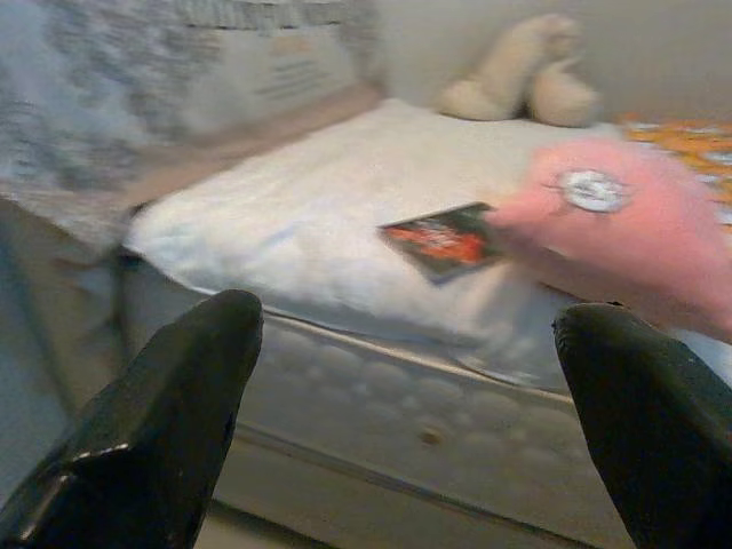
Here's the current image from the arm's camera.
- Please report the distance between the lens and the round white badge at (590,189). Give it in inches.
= 19.0
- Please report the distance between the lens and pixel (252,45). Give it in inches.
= 39.5
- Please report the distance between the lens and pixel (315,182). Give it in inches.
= 33.0
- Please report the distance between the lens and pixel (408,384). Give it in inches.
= 22.2
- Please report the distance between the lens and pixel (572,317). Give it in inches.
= 3.7
